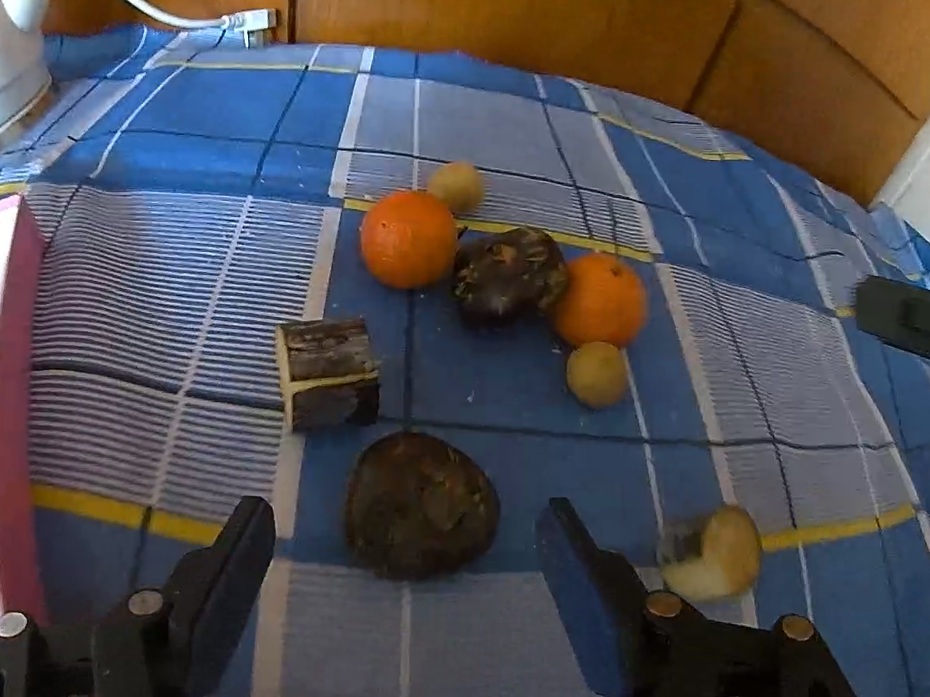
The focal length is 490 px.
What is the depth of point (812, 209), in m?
0.342
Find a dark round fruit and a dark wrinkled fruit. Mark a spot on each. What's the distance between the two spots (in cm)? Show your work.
Dark round fruit: pixel (421, 505), depth ≈ 12.8 cm
Dark wrinkled fruit: pixel (509, 274), depth ≈ 17.6 cm
Difference across the image ≈ 7.9 cm
Depth difference = 17.6 − 12.8 = 4.8 cm
Straight-line distance = √(difference across the image² + depth difference²) = √(7.9² + 4.8²) = 9.2 cm
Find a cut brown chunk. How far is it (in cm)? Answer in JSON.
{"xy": [329, 370], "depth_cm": 13.5}
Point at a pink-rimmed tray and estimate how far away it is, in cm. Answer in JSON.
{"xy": [22, 329], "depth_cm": 14.5}
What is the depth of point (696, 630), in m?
0.065
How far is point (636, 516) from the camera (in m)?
0.159
